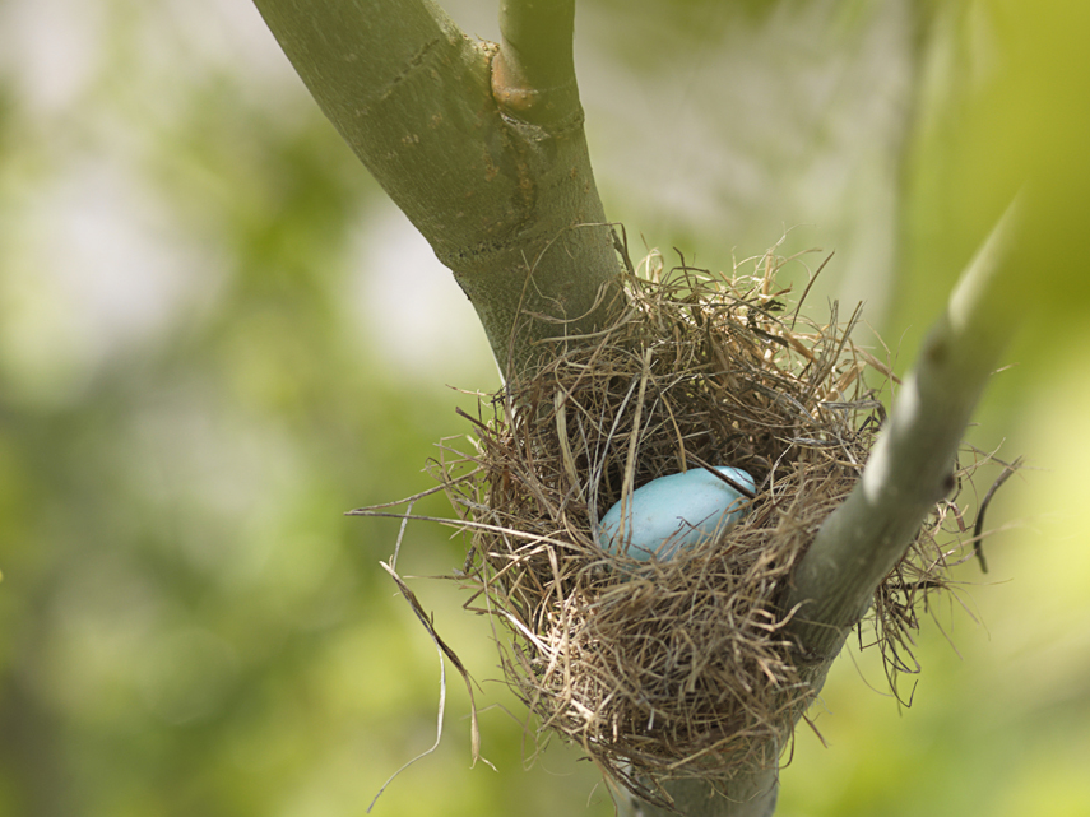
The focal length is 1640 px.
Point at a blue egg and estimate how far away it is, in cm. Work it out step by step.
Position in the image: (675, 514)
Endpoints: (597, 543), (755, 482)
Apparent span = √((755 − 597)² + (543 − 482)²) = 169 px
Physical span ≈ 2.8 cm
Depth = focal length × physical span ÷ apparent span = 1640 × 2.8 ÷ 169 = 27.2 cm
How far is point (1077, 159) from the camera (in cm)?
7.1
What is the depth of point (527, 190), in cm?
20.5
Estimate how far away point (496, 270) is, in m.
0.211
